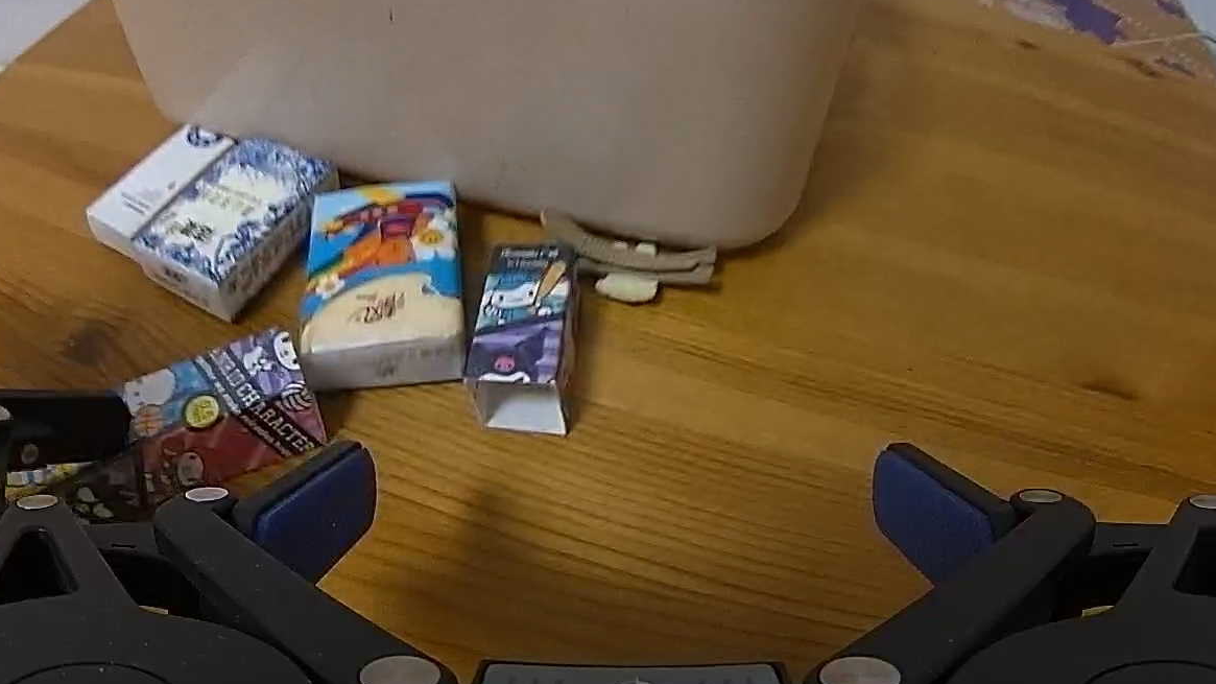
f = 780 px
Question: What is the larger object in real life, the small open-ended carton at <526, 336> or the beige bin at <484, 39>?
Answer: The beige bin.

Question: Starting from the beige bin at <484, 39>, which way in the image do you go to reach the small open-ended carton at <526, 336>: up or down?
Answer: Down.

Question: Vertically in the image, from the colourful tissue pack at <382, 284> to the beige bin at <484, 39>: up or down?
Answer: Up.

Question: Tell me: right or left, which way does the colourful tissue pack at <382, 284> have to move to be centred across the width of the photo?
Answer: Right.

